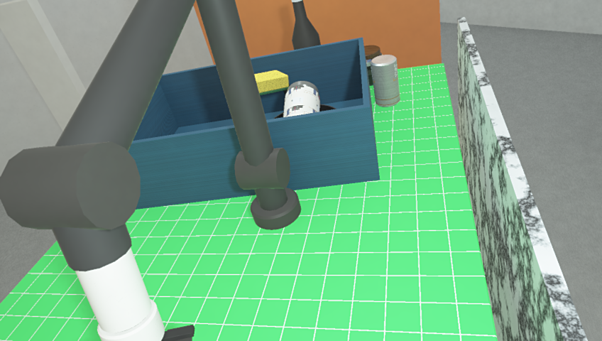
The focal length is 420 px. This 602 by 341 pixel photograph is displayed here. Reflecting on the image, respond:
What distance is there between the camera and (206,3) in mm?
619

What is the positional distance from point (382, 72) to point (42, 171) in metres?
0.87

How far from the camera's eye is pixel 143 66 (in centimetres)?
43.1

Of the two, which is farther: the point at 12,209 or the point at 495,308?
the point at 495,308

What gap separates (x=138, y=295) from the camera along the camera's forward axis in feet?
1.35

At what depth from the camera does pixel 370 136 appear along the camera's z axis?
32.09 inches

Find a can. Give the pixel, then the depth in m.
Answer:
(385, 80), 1.076 m

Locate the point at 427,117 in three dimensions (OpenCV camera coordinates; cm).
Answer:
(31.0, -12.9, 103.5)

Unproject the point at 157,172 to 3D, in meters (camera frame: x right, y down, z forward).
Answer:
(-0.310, 0.005, 0.913)

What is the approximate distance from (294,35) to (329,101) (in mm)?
207

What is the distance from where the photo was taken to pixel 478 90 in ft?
2.84

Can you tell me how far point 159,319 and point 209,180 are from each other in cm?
49.3

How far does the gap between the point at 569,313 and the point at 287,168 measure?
0.50 m

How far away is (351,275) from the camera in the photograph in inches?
26.96

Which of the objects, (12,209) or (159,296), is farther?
(159,296)

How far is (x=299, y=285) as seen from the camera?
69.2 centimetres

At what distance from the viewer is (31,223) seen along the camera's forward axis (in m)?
0.36

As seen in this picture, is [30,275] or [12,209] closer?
[12,209]
